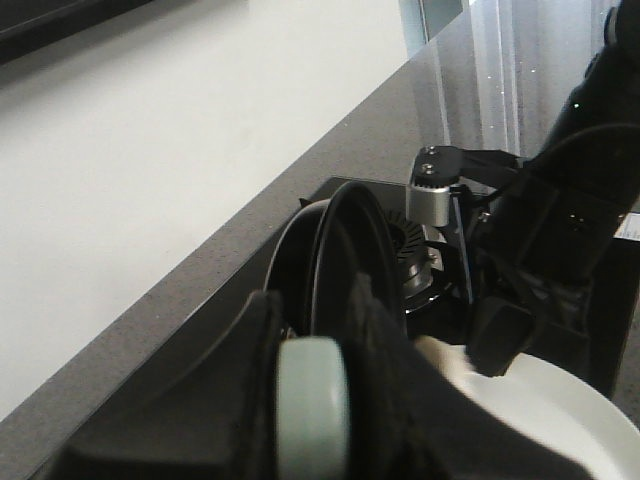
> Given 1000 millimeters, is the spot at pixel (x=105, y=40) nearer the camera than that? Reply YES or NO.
YES
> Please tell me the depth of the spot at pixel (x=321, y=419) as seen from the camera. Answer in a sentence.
The spot at pixel (x=321, y=419) lies at roughly 8.5 centimeters from the camera.
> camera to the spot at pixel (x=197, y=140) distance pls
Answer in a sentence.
In this image, the depth of the spot at pixel (x=197, y=140) is roughly 66.1 centimeters.
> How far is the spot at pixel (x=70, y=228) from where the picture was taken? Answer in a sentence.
Along the camera's viewing axis, the spot at pixel (x=70, y=228) is 54.3 centimeters out.
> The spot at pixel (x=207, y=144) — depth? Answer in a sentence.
The depth of the spot at pixel (x=207, y=144) is 67.6 centimeters.
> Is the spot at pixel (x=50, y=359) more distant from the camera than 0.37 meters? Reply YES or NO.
YES
